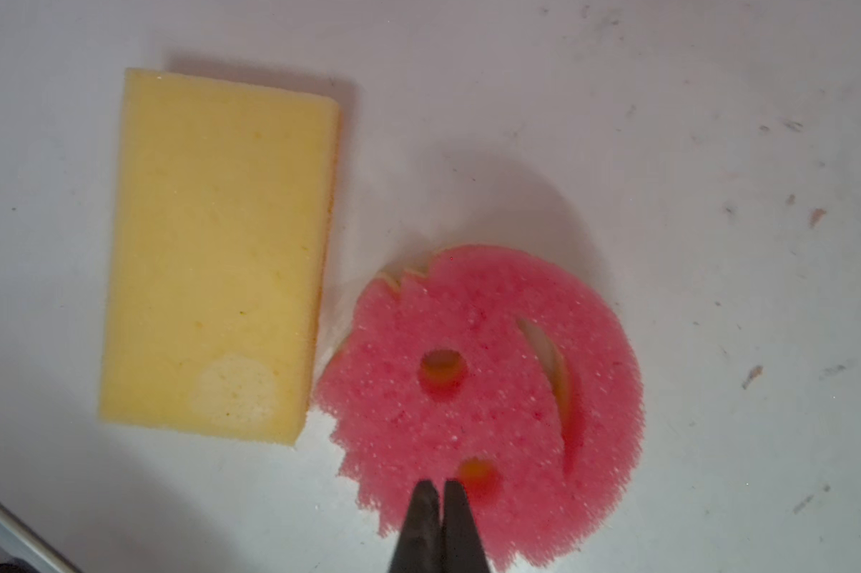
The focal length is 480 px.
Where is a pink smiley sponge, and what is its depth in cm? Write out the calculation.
Position in the image: (487, 396)
Opposite edges: (347, 337), (629, 482)
Apparent size = √((629 − 347)² + (482 − 337)²) = 317 px
True size ≈ 10.3 cm
Distance = focal length × true size ÷ apparent size = 480 × 10.3 ÷ 317 = 15.6 cm
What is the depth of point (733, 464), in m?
0.19
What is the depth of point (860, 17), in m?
0.18
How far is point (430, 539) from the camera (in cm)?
7.7
